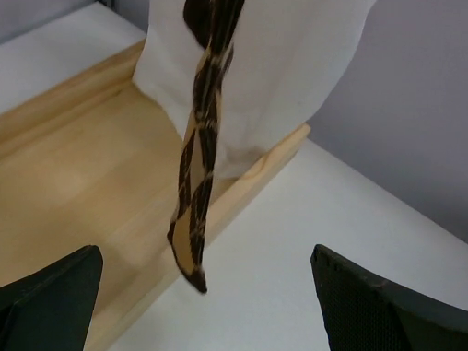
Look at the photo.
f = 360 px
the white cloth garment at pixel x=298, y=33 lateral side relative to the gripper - right
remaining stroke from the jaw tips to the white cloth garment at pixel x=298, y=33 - 0.20m
